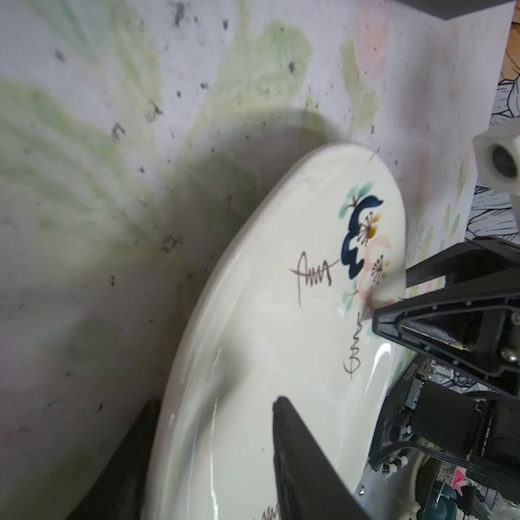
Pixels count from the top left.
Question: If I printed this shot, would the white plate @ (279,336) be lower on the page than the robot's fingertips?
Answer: No.

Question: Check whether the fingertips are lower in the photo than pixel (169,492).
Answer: No.

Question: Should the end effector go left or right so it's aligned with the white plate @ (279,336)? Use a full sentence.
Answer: In this image, the white plate @ (279,336) sits on the gripper's right.

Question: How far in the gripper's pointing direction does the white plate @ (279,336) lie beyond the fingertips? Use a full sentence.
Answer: Projected onto the approach axis, the distance from the fingertips to the white plate @ (279,336) comes to 3.3 cm.

